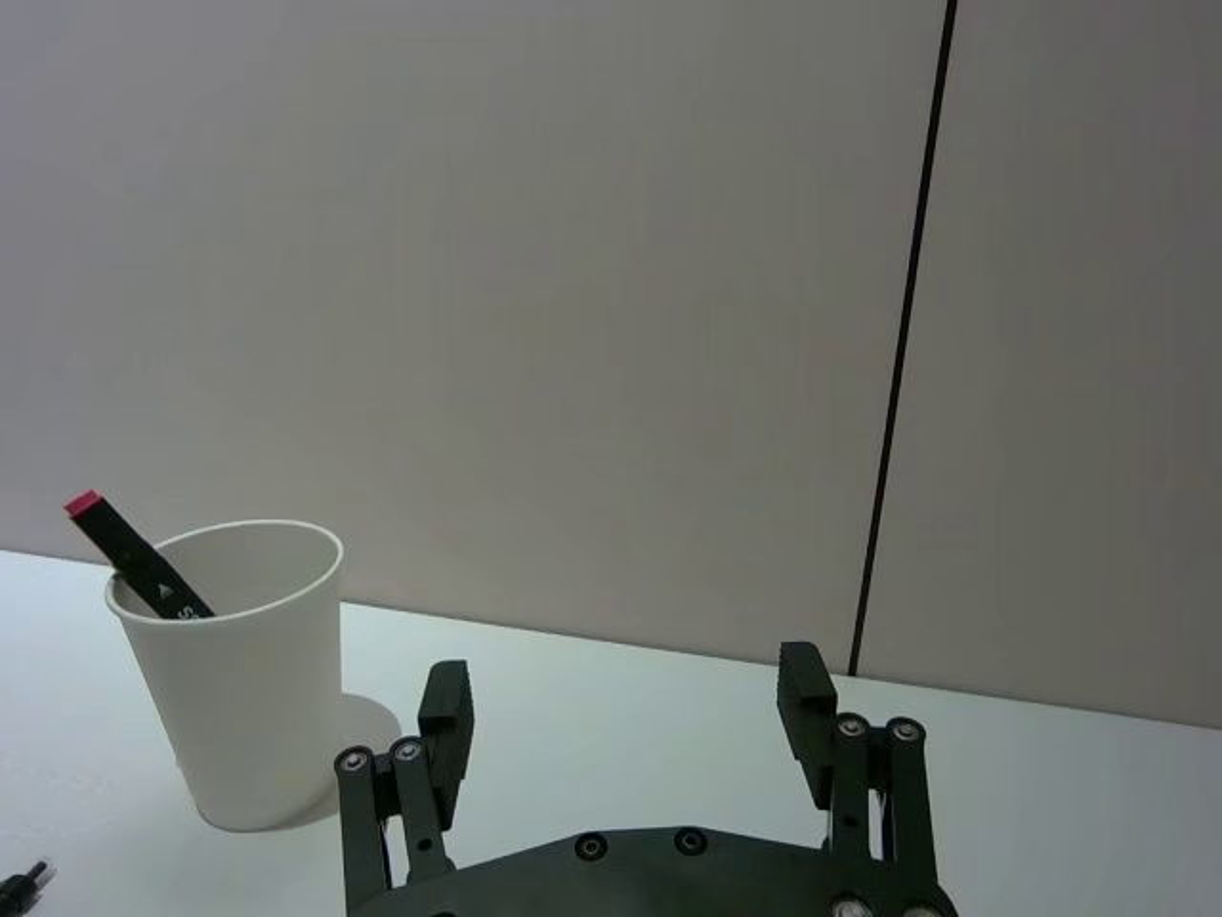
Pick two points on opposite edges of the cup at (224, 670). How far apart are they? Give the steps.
Real size ≈ 13.2 cm
Endpoints: (224, 524), (224, 830)
Apparent size = 830 − 524 = 306 px
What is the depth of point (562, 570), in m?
0.458
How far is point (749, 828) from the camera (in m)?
0.336
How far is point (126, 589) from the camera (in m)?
0.304
